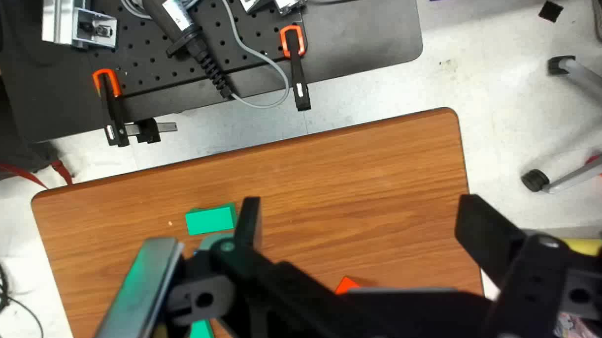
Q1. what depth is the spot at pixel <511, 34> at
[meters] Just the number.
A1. 1.145

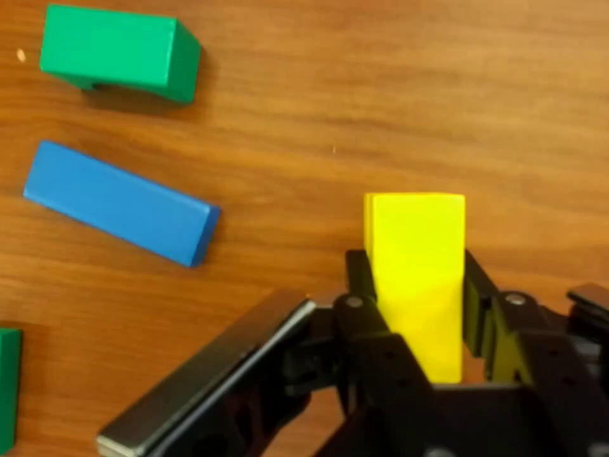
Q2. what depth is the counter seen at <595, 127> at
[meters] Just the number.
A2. 0.202

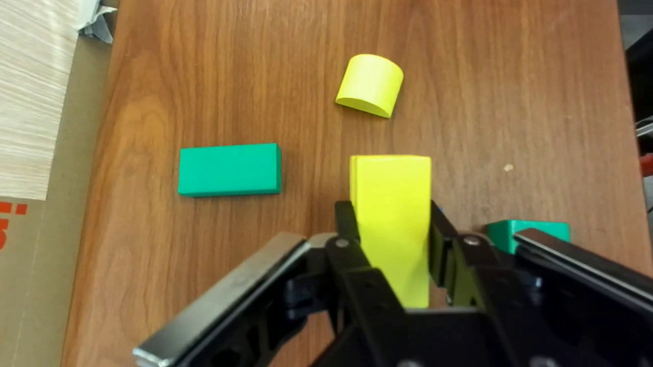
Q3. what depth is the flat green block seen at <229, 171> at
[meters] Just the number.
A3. 0.219

